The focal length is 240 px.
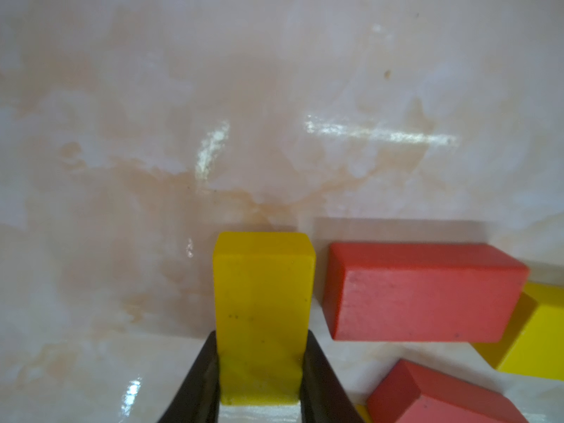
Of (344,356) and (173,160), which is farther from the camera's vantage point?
(344,356)

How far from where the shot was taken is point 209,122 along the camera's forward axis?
0.229ft

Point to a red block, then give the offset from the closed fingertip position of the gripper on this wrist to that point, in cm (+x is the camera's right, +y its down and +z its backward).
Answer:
[421, 289], offset (5.3, -2.6, 1.5)

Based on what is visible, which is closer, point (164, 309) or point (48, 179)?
point (48, 179)

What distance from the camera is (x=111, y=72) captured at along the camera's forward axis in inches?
2.46

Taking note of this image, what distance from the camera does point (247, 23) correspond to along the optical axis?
6.3cm

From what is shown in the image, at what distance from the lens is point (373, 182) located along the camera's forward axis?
3.22 inches

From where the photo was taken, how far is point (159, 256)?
8.3 centimetres

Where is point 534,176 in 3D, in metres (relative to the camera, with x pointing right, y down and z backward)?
(0.084, -0.011, -0.087)

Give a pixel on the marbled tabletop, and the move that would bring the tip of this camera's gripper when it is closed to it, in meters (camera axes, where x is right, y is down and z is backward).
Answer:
(109, 147), offset (-0.045, -0.068, 0.027)

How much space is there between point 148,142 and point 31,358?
4.18 inches

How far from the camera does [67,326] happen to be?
8.9 cm

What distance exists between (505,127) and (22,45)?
0.471ft

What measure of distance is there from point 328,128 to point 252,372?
79 mm

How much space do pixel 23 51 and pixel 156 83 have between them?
0.037 metres

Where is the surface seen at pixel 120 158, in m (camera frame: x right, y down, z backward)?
(-0.051, -0.016, -0.070)

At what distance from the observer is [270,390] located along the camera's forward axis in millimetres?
84

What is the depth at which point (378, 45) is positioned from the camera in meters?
0.068

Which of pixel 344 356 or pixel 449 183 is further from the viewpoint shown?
pixel 344 356

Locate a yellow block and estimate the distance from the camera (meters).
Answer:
(262, 285), 0.071 meters
